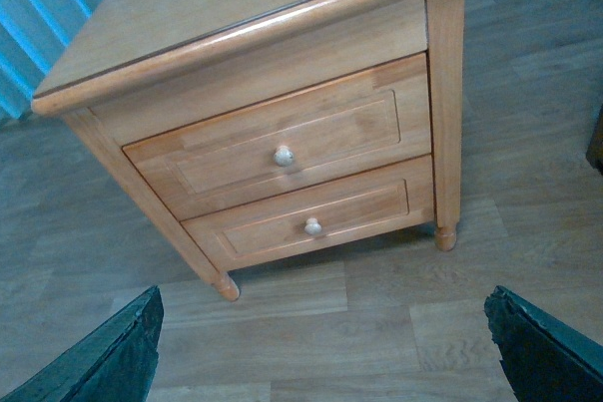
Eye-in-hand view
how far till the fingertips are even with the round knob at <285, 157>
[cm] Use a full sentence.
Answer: To be level with the round knob at <285, 157>, the gripper must still advance 38.1 centimetres.
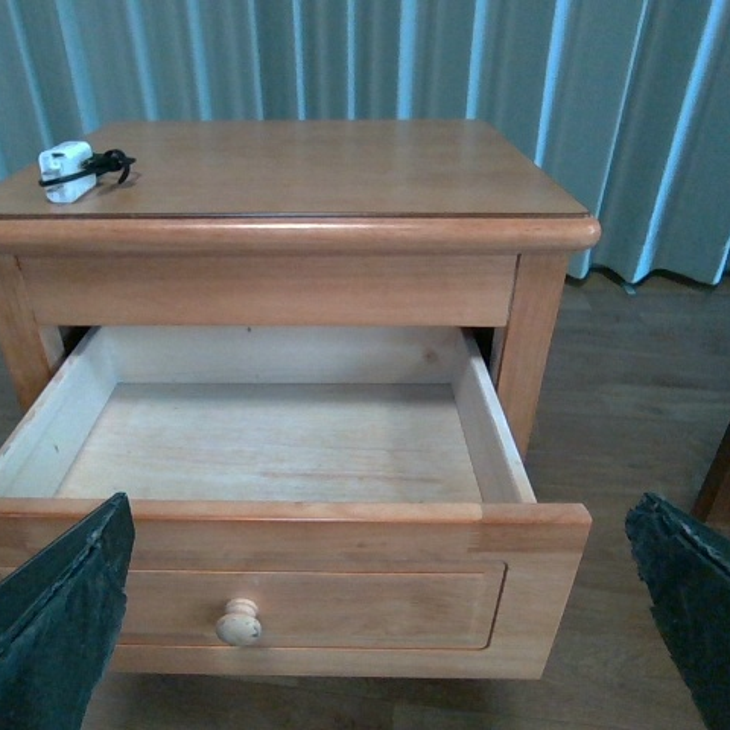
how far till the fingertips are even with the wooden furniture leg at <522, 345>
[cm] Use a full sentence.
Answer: To be level with the wooden furniture leg at <522, 345>, the gripper must still advance 35.2 centimetres.
